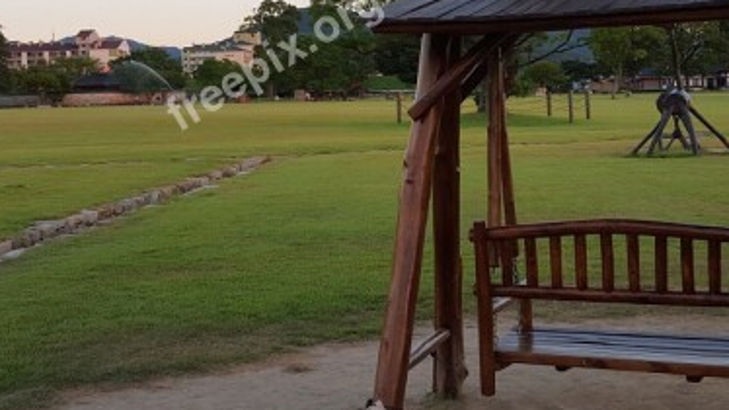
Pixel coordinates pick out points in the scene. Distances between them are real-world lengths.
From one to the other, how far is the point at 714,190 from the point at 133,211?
9416 mm

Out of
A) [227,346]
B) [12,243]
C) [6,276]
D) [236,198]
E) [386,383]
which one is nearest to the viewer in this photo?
[386,383]

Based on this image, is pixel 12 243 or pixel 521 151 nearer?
pixel 12 243

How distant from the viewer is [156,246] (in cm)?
1238

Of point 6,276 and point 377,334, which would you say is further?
point 6,276

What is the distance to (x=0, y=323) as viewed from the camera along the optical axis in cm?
847

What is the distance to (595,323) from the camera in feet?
28.5

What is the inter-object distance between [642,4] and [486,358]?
207cm

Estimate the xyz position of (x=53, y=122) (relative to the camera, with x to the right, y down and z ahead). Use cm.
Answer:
(-1619, -431, 5448)

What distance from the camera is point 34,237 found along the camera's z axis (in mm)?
13758

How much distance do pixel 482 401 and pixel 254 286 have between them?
383 centimetres

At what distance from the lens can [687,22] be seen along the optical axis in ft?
17.4

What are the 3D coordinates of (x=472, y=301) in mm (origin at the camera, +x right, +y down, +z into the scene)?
(943, 838, 9395)

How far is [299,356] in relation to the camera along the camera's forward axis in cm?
746

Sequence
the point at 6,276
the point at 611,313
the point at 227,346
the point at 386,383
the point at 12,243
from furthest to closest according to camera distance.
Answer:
1. the point at 12,243
2. the point at 6,276
3. the point at 611,313
4. the point at 227,346
5. the point at 386,383

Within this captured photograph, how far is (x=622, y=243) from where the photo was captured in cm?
1284

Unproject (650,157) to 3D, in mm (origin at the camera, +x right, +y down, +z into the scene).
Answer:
(6609, -1122, 24764)

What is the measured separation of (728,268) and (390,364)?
641 cm

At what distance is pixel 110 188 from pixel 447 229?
1415 centimetres

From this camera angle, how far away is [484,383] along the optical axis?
19.9ft

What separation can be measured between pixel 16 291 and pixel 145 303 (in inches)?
58.9

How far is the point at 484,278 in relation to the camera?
5668 mm

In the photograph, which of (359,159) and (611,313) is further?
(359,159)
